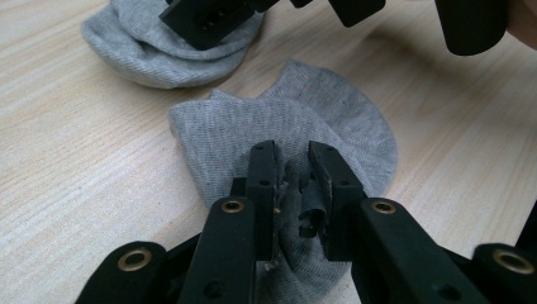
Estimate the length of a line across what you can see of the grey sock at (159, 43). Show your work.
Physical size ≈ 7.1 cm
Endpoints: (83, 33), (243, 55)
Size in the image = √((243 − 83)² + (55 − 33)²) = 162 px
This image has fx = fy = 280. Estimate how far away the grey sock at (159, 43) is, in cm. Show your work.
Depth = focal length × physical size / size in the image = 280 × 7.1 / 162 = 12.3 cm
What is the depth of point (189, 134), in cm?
8.7
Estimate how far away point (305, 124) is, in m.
0.098
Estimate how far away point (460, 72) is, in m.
0.164
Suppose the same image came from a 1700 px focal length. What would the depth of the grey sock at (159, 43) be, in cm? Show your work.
Depth = focal length × physical size / size in the image = 1700 × 7.1 / 162 = 74.5 cm
